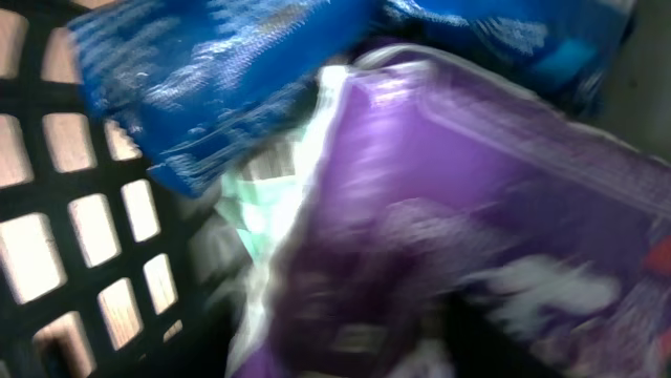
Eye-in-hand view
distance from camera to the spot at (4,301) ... 0.096 m
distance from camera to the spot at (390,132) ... 0.084 m
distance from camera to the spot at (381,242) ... 0.087 m
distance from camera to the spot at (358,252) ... 0.088 m
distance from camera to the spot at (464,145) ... 0.084 m
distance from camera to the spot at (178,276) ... 0.164 m
